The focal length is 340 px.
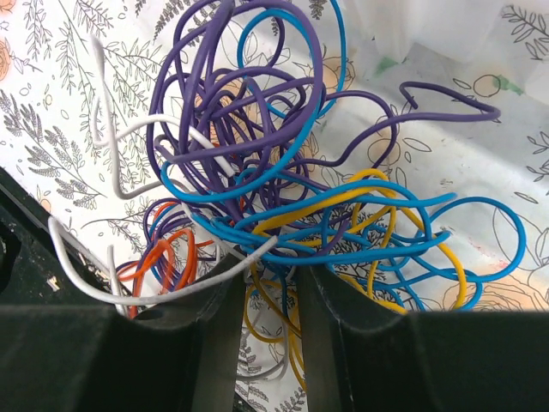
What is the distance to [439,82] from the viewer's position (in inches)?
4.97

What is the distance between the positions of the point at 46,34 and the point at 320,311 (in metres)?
0.232

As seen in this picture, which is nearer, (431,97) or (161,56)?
(431,97)

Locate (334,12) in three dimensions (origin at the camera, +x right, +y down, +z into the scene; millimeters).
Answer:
(25, -81, 138)

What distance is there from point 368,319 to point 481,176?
0.086 m

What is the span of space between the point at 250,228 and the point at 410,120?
2.95 inches

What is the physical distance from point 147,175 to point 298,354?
0.395 ft

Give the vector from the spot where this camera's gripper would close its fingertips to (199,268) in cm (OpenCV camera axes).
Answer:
(-3.7, 1.1, 2.5)

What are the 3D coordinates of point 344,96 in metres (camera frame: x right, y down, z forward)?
(0.029, -0.047, 0.138)

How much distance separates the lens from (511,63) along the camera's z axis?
117 mm

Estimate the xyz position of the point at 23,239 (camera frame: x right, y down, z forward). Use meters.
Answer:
(-0.177, 0.021, 0.235)

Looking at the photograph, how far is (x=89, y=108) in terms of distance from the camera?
0.636ft

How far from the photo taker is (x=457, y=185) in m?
0.127

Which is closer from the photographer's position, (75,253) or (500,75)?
(500,75)

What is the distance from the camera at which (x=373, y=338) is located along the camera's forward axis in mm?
43

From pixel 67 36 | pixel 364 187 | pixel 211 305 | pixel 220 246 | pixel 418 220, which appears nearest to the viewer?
pixel 211 305

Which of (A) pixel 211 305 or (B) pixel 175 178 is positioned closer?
(A) pixel 211 305

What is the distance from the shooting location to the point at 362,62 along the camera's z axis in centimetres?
13.6

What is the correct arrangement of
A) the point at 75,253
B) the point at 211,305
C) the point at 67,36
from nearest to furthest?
the point at 211,305
the point at 67,36
the point at 75,253

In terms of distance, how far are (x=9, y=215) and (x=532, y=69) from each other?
308 millimetres

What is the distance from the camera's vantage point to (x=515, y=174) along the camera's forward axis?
0.120 m

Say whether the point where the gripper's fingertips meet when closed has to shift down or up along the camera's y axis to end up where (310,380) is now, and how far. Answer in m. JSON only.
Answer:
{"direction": "down", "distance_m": 0.030}

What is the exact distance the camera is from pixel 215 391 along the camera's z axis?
7.3 cm

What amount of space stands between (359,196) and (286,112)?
0.199 feet

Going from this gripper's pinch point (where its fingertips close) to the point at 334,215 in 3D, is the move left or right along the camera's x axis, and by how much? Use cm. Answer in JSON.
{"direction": "right", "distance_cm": 2.5}

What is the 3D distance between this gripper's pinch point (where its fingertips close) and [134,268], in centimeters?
9.1

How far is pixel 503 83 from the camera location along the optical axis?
0.119 metres
